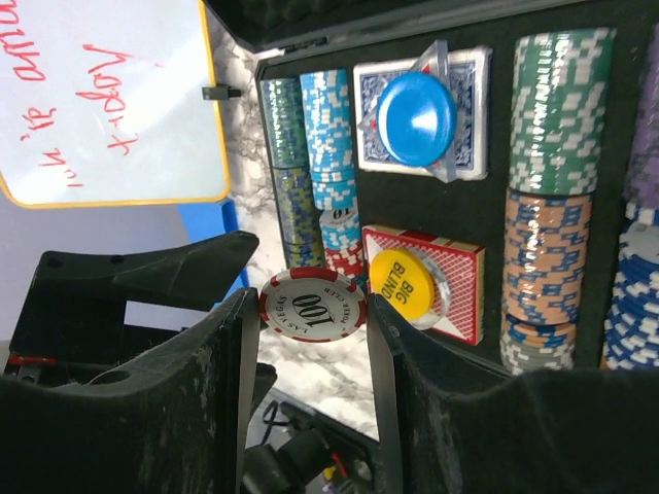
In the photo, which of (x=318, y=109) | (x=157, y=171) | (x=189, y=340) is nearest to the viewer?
(x=189, y=340)

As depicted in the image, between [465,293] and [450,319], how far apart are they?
0.026m

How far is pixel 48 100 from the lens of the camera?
44.4 cm

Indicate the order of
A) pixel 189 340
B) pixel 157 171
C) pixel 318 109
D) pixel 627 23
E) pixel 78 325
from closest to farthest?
pixel 189 340
pixel 627 23
pixel 78 325
pixel 318 109
pixel 157 171

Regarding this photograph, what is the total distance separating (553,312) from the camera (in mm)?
205

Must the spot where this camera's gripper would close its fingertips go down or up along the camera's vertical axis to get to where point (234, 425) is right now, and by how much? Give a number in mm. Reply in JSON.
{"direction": "down", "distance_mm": 23}

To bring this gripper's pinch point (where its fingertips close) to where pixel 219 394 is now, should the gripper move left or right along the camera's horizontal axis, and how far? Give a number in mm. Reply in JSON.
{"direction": "left", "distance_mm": 19}

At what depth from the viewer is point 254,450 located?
1.777 feet

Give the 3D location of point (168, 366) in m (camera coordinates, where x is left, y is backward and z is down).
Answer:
(0.033, -0.081, 0.024)

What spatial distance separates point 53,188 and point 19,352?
14.76 inches

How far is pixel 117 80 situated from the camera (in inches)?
17.21

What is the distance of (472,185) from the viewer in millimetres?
228

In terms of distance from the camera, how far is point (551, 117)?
0.566ft

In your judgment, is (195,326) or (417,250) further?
(417,250)

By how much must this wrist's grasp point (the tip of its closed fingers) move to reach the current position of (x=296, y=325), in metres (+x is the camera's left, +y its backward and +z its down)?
(0.008, 0.000, 0.009)

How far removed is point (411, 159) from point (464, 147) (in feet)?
0.095

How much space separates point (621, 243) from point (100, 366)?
0.266 metres

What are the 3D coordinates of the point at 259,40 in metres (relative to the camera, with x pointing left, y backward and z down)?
(0.058, -0.317, -0.166)

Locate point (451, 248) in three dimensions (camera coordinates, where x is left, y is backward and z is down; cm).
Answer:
(-7.2, -24.4, -0.1)

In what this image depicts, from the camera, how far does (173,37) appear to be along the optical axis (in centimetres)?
41.8

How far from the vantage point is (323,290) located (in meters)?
0.140

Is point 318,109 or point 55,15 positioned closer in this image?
point 318,109

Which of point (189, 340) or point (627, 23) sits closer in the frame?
point (189, 340)

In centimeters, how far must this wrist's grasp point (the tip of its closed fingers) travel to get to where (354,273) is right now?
17.7

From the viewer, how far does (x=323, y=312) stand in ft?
0.478

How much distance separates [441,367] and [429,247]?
183 millimetres

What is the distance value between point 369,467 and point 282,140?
43.1cm
